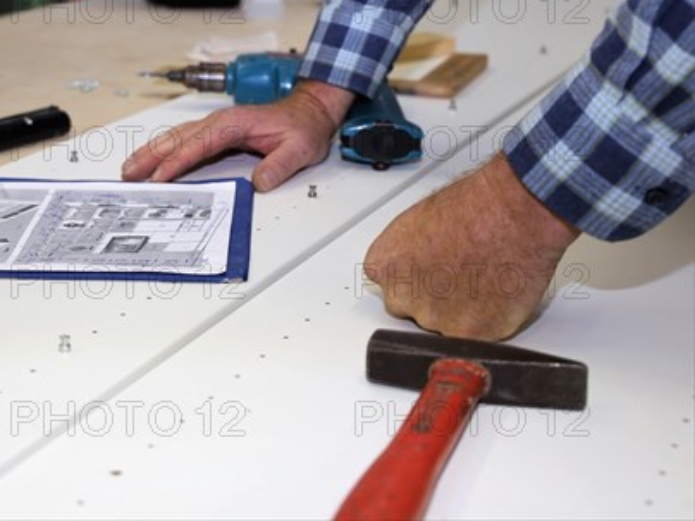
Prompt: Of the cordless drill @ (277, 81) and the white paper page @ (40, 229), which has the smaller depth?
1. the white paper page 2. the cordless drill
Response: 1

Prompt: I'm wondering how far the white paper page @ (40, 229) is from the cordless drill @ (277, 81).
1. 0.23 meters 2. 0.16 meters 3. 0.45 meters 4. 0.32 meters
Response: 4

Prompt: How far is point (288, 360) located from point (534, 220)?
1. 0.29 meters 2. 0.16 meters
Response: 2

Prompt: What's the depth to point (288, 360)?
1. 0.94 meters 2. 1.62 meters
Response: 1

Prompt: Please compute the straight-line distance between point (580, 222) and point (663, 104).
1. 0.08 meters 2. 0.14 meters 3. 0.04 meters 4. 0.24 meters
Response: 1

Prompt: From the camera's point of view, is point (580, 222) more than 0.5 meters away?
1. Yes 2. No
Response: 1

